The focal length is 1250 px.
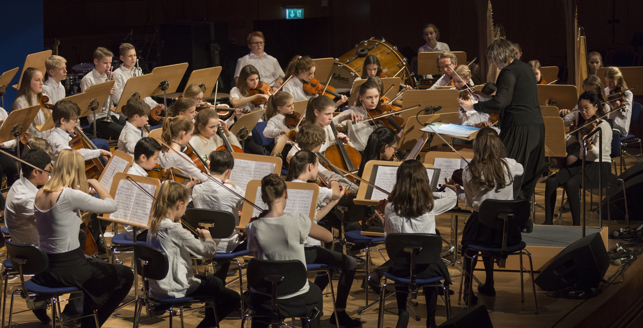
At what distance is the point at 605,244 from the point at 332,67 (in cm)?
689

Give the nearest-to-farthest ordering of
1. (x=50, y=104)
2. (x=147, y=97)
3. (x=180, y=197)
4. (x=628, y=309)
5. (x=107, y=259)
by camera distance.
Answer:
(x=180, y=197)
(x=628, y=309)
(x=107, y=259)
(x=50, y=104)
(x=147, y=97)

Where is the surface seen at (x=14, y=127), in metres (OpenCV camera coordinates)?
(-2.25, -0.27, 9.14)

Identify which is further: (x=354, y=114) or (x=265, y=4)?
(x=265, y=4)

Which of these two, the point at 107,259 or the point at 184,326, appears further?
the point at 107,259

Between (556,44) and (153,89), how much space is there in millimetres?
9018

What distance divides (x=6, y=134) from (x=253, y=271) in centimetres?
441

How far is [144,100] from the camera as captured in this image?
37.1 feet

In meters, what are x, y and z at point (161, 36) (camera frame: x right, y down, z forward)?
(-2.24, -1.78, 17.44)

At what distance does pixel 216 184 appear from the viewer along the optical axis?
705 cm

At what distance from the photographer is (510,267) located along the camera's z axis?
813 centimetres

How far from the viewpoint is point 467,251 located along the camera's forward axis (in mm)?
6754

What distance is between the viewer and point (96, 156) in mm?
8547

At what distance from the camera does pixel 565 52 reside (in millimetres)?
18234

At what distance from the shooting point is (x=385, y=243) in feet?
19.1

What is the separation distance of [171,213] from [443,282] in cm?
136

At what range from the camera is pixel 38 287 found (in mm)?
5820

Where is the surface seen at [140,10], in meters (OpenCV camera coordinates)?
(-3.17, -2.69, 21.83)

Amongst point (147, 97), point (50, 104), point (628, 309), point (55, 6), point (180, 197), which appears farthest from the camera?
point (55, 6)

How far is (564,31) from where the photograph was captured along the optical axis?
18141 mm

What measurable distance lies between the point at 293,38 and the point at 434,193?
14.9 m

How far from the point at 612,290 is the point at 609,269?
36.0 inches

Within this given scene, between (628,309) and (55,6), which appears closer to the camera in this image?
(628,309)
